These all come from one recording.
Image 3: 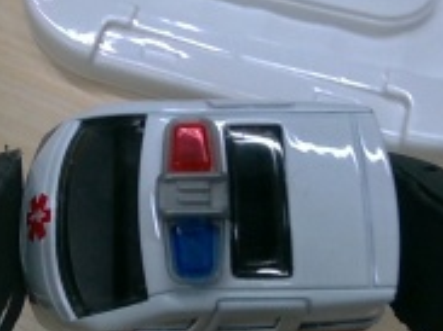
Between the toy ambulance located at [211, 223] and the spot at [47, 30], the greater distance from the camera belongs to the spot at [47, 30].
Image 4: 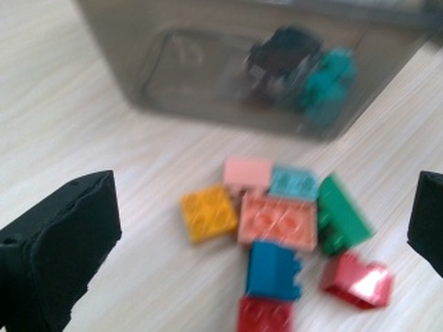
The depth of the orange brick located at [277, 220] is 19.8 centimeters.
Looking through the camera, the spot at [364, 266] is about 17.2 centimeters away.
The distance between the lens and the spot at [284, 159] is 24.4 centimeters.
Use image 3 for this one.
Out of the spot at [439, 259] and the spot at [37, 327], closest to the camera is the spot at [439, 259].
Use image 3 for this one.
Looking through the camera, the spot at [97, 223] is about 8.0 centimeters away.
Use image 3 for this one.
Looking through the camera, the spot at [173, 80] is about 15.6 centimeters away.
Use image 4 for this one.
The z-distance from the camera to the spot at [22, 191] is 22.5 centimeters.
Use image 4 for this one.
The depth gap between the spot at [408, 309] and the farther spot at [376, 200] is 3.9 centimeters.
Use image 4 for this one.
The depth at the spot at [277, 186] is 20.0 centimeters.
